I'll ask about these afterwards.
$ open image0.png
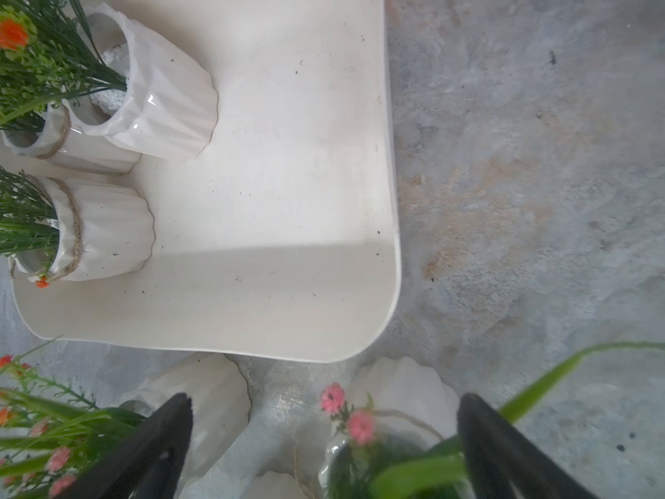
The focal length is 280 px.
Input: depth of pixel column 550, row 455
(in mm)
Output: 188mm or so.
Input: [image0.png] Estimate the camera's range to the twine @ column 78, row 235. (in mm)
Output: 228mm, roughly.
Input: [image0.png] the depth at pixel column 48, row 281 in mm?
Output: Approximately 223mm.
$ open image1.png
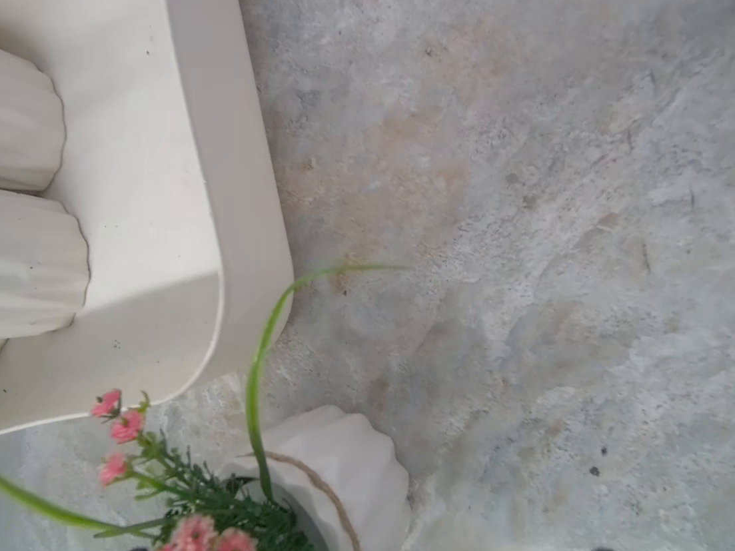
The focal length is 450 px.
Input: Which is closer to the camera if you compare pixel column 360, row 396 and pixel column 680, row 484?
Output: Pixel column 680, row 484 is the nearer one.
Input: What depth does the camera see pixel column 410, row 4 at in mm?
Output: Maybe 222mm.
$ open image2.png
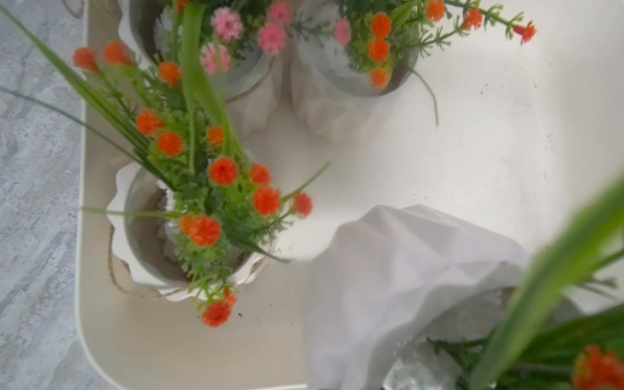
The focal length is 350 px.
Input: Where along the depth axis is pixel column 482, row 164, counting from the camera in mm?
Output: About 294mm.
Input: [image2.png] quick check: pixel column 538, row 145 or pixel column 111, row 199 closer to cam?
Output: Pixel column 111, row 199.
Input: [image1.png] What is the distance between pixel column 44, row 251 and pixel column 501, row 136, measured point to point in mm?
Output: My estimate is 270mm.
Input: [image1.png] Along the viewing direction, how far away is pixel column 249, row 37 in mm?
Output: About 253mm from the camera.
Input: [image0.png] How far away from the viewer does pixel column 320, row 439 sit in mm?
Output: Looks like 238mm.
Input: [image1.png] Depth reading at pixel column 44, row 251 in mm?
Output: Close to 280mm.
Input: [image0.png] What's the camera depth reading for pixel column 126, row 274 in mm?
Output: Looks like 295mm.
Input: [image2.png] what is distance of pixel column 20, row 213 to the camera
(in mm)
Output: Pixel column 20, row 213 sits about 266mm away.
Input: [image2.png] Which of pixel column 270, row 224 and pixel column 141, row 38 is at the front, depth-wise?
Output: Pixel column 270, row 224 is nearer.
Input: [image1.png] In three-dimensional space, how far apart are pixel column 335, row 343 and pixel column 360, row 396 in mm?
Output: Roughly 29mm in a straight line.
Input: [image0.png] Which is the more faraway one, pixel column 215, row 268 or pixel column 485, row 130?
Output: That would be pixel column 215, row 268.
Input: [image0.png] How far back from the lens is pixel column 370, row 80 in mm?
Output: Roughly 207mm.
